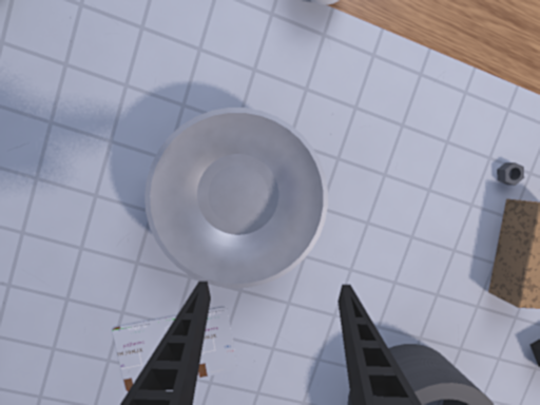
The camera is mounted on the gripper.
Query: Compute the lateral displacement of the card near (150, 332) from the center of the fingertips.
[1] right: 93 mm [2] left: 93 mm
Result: [2] left: 93 mm
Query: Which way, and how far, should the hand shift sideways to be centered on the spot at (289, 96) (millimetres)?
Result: right: 8 mm
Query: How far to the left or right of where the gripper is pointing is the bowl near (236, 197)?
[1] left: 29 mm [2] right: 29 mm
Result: [1] left: 29 mm
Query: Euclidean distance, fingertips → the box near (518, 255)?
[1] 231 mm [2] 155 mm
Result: [1] 231 mm
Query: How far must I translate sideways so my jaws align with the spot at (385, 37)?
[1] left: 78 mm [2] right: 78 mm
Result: [2] right: 78 mm
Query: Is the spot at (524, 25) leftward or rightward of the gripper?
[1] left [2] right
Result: [2] right
